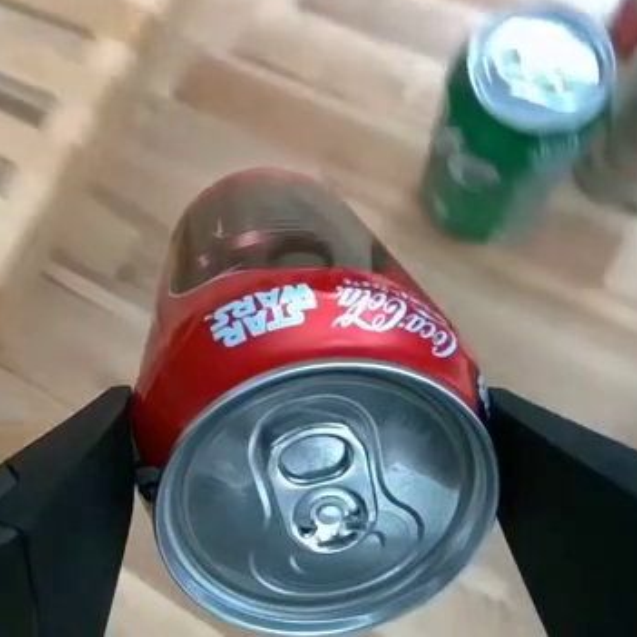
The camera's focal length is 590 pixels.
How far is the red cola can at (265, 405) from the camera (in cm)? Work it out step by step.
True size ~ 5.4 cm
Edges: (133, 424), (477, 375)
Apparent size = sqrt((477 - 133)**2 + (424 - 375)**2) = 347 px
Distance from the camera = focal length * true size / apparent size = 590 * 5.4 / 347 = 9.2 cm
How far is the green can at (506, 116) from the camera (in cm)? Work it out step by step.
True size ~ 5.9 cm
Edges: (446, 79), (574, 159)
Apparent size = sqrt((574 - 446)**2 + (159 - 79)**2) = 151 px
Distance from the camera = focal length * true size / apparent size = 590 * 5.9 / 151 = 23.1 cm
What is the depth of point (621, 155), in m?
0.286
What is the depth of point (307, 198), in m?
0.136
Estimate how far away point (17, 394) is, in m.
0.367
